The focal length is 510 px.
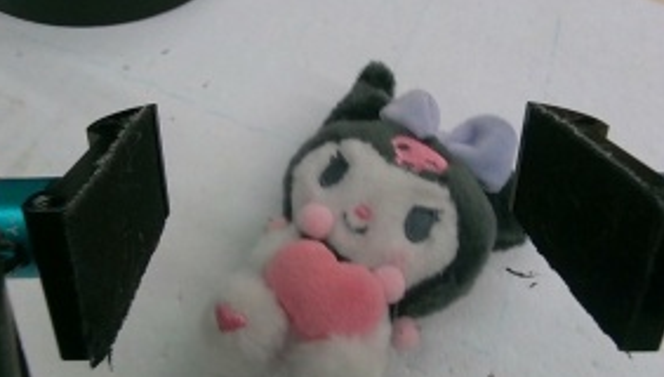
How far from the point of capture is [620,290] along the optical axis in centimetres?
8.6

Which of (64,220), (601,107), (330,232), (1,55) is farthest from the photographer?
(601,107)

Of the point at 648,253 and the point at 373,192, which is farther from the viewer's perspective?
the point at 373,192

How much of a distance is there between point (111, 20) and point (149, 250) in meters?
0.180

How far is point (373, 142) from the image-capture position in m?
0.160

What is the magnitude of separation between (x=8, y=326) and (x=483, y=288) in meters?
0.165

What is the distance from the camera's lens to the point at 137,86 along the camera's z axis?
22.1cm

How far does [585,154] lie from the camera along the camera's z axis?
92 millimetres

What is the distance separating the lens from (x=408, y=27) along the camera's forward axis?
0.268 meters

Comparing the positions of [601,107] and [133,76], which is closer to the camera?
[133,76]

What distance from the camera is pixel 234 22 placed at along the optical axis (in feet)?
0.829

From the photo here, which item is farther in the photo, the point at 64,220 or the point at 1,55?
the point at 1,55

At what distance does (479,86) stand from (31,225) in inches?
8.62

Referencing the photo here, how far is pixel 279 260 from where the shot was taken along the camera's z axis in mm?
135

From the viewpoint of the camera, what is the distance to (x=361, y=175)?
5.97 inches

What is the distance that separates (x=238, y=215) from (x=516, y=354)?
109 millimetres

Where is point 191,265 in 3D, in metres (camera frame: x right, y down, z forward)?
(-0.050, 0.027, 0.180)

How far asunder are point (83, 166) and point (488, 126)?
0.143 m

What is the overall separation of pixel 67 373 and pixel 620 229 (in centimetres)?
15.4

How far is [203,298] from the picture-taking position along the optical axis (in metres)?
0.174

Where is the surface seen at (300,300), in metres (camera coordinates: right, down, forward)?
(-0.008, 0.028, 0.131)

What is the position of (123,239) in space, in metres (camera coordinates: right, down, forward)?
(-0.037, 0.009, 0.089)

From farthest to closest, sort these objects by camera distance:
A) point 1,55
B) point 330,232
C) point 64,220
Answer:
1. point 1,55
2. point 330,232
3. point 64,220
